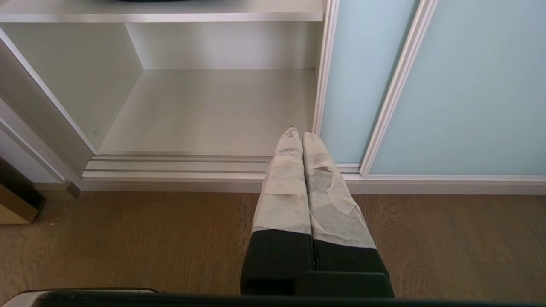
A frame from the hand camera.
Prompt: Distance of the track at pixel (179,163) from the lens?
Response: ~86.7 cm

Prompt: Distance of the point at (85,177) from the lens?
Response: ~84.2 cm

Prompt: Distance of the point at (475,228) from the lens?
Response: ~80.8 cm

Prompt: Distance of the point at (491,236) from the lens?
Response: ~80.2 cm

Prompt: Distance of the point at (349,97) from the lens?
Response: ~64.0 cm

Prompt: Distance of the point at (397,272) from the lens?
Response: ~71.4 cm

